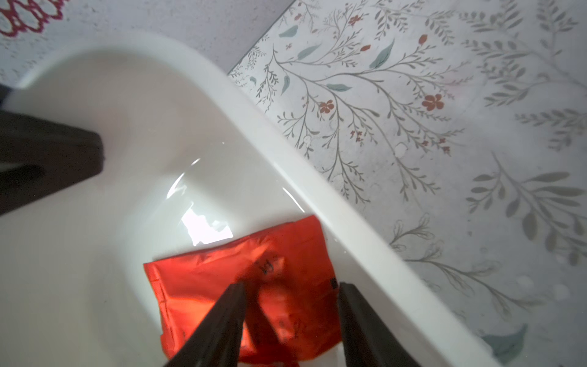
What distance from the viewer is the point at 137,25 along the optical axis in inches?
12.66

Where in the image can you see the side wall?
[286,152]

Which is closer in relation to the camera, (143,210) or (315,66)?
(143,210)

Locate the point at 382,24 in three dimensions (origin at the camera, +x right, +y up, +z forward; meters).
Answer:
(0.094, 0.150, 0.212)

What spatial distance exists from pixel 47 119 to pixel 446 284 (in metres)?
0.20

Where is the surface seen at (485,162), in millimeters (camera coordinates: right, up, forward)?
(125, 10, 131)

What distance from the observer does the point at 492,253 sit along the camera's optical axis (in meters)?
0.12

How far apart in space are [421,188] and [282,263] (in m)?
0.11

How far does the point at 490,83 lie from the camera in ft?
0.47

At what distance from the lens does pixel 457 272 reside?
120 mm

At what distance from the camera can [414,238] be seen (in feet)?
0.45

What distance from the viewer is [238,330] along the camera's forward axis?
0.09 meters

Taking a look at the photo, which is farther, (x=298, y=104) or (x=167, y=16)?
(x=167, y=16)

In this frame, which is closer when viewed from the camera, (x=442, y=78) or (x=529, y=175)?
(x=529, y=175)

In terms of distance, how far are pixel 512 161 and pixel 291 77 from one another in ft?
0.71

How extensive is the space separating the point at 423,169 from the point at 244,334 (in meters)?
0.15

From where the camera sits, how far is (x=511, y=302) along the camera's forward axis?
0.349ft

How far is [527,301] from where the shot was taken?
104 mm
